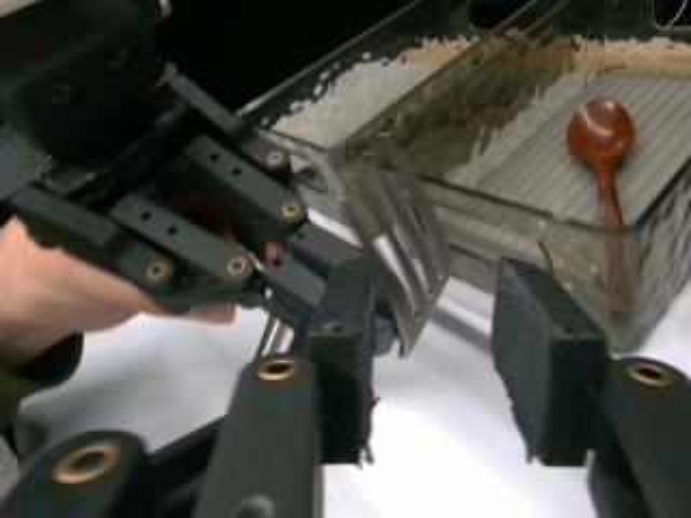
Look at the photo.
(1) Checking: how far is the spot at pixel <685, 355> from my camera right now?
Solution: 18.7 centimeters.
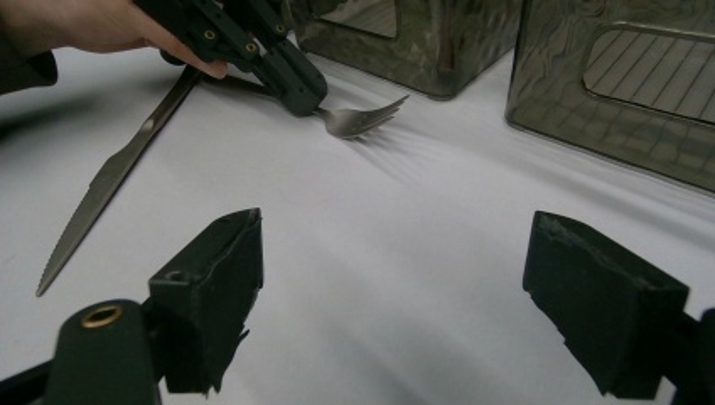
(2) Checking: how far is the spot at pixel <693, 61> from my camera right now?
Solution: 21.4 centimeters.
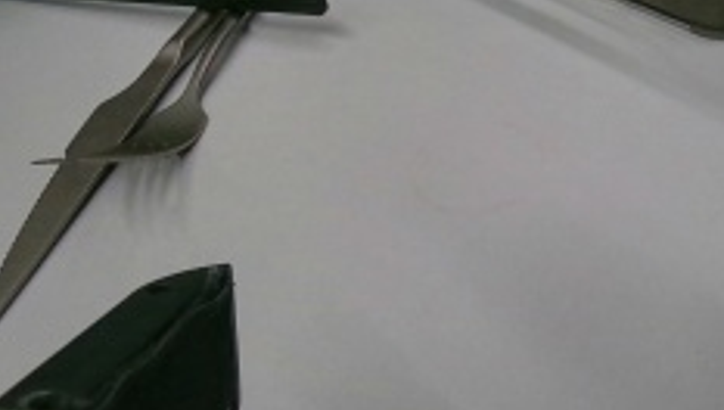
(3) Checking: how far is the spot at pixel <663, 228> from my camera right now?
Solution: 16.0 centimeters.
